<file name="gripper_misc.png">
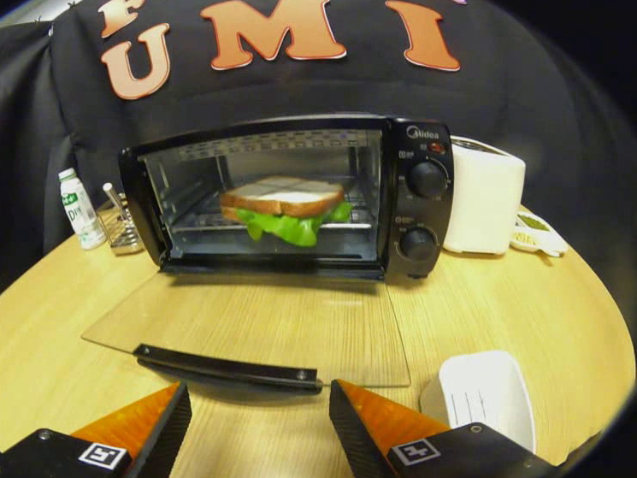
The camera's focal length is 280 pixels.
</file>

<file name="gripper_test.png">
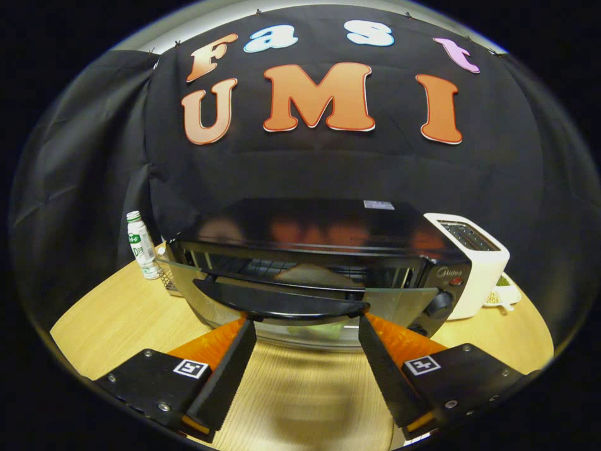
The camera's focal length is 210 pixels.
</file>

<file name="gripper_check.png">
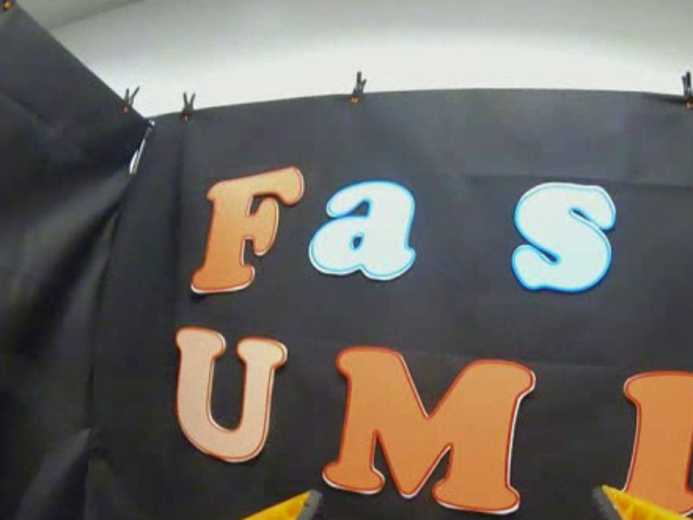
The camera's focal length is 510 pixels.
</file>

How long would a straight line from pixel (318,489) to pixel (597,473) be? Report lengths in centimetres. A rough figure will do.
Just about 46 cm.

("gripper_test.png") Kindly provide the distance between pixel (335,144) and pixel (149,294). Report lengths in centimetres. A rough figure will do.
The distance is about 65 cm.

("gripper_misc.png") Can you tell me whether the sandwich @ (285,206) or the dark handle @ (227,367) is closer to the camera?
It looks like the dark handle is nearer.

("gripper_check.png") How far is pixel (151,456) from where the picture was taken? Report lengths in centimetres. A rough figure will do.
Pixel (151,456) sits about 94 cm away.

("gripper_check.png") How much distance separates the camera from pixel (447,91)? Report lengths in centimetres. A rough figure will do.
About 107 cm.

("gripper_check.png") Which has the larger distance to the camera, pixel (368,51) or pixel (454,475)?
Pixel (368,51) is more distant.

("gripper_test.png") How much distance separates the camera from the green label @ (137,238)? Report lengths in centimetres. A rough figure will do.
35 cm from the camera.

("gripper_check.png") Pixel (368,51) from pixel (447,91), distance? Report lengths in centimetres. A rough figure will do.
Looks like 86 cm.

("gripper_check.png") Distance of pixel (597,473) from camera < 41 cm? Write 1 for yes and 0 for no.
0

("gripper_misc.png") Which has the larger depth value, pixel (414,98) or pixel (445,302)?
Probably pixel (414,98).

